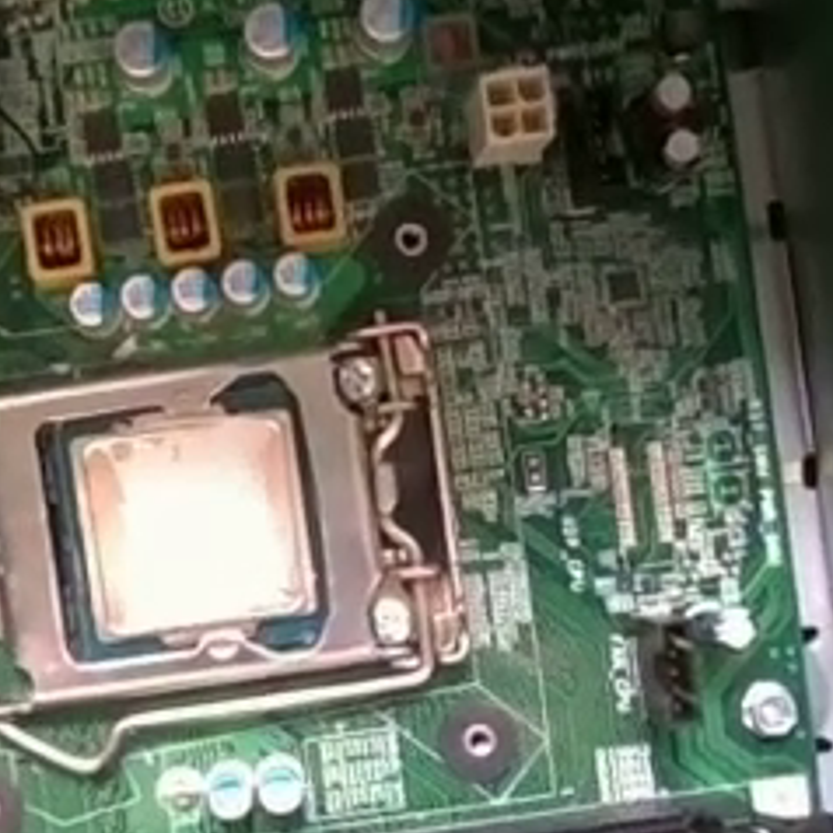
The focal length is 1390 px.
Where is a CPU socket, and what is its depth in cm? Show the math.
Location: (229, 526)
Edge pixels: (168, 373), (233, 720)
Apparent size = sqrt((233 - 168)^2 + (720 - 373)^2) = 353 px
True size ≈ 5.2 cm
Depth = focal length * true size / apparent size = 1390 * 5.2 / 353 = 20.5 cm
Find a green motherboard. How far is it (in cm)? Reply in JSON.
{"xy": [166, 421], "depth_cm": 20.1}
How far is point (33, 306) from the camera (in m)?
0.206
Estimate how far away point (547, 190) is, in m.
0.205
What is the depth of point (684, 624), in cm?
20.0
